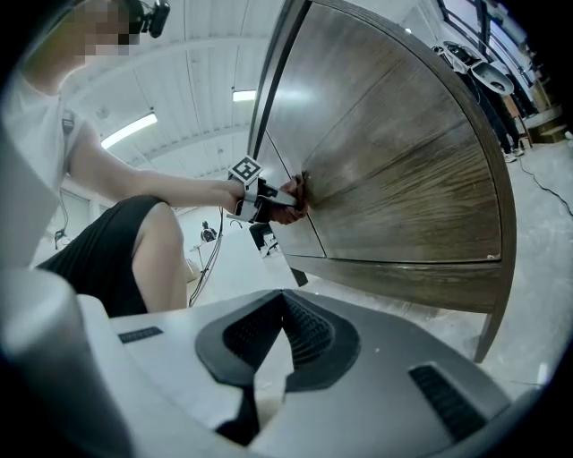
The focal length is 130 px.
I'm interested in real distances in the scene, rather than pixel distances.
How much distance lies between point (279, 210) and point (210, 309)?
30.6 centimetres

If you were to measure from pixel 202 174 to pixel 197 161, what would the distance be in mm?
699

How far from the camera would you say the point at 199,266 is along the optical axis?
333.8cm

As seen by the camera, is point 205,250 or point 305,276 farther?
point 205,250

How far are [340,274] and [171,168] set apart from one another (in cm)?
413.5

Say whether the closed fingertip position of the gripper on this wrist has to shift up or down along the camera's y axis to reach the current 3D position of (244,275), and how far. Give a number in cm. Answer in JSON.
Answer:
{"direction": "down", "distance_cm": 72.5}

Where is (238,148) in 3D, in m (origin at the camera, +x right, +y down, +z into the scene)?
(-1.325, -2.131, 3.360)

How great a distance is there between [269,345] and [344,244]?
0.265 m

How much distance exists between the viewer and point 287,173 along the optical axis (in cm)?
39.1

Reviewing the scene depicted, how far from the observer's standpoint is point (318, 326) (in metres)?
0.067

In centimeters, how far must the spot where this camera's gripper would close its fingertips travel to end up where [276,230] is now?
60.3

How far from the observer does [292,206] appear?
1.163ft

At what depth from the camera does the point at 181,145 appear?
7.191 feet

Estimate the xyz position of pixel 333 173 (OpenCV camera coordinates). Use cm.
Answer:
(9.1, -10.0, 24.5)

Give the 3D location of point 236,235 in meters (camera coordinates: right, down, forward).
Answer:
(-0.728, 0.151, 1.922)

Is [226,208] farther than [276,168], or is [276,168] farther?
[276,168]

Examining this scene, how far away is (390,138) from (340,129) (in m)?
0.086

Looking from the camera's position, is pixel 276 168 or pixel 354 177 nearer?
pixel 354 177

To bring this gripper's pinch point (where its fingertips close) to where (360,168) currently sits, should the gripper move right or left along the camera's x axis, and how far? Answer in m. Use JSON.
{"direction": "right", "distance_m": 0.125}

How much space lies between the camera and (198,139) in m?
2.323

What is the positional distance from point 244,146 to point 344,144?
4.010 meters

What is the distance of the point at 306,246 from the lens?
476mm

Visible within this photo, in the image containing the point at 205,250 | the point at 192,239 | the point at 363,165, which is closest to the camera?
the point at 363,165

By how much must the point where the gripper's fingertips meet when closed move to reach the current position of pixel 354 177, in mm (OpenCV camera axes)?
(122, -134, 102)

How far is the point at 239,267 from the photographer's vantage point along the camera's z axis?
193.8cm

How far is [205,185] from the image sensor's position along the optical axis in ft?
0.928

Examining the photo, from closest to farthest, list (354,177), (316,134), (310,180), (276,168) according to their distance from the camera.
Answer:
(354,177) < (316,134) < (310,180) < (276,168)
